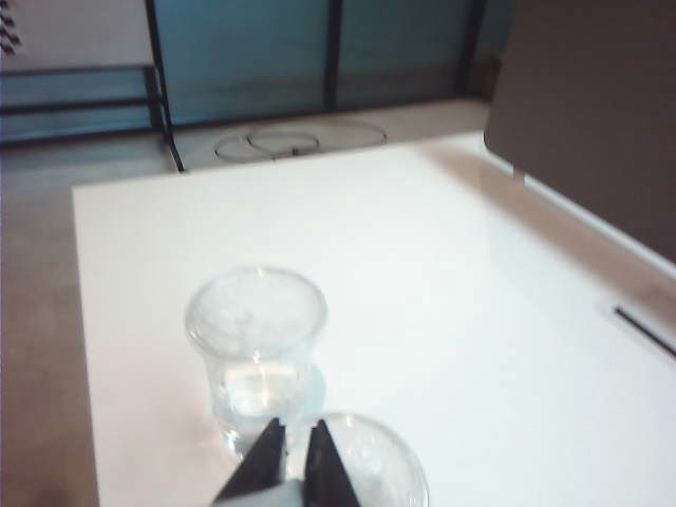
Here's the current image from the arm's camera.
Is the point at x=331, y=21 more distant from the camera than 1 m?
yes
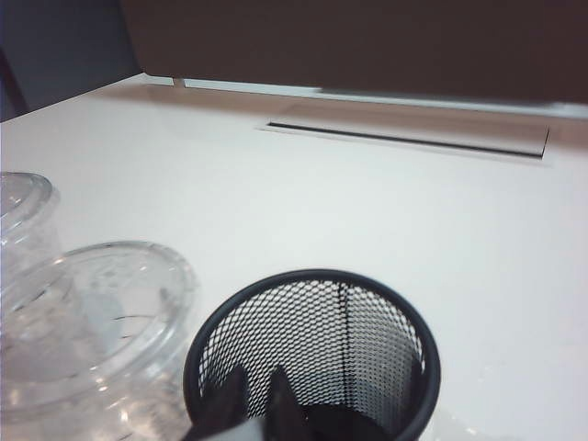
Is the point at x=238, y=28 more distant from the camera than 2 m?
no
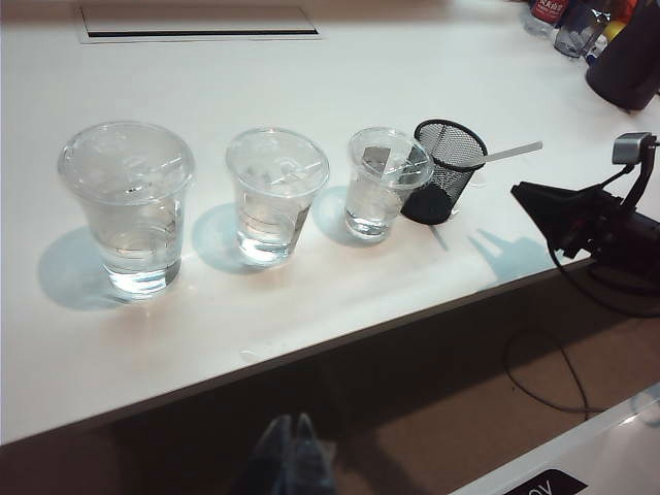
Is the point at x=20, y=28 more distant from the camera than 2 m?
no
